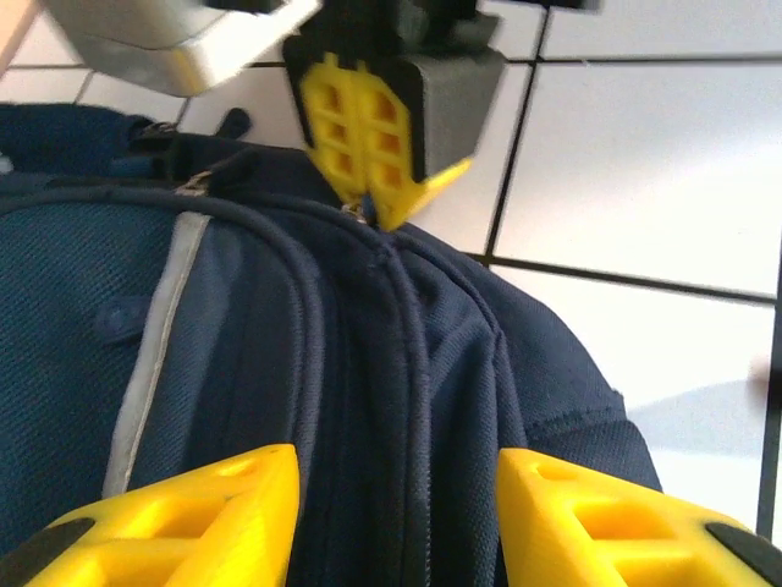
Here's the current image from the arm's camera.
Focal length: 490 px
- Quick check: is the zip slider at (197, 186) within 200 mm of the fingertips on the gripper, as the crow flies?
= yes
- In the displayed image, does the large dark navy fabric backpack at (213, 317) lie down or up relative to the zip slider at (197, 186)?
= down
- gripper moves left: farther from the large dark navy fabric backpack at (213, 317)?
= no
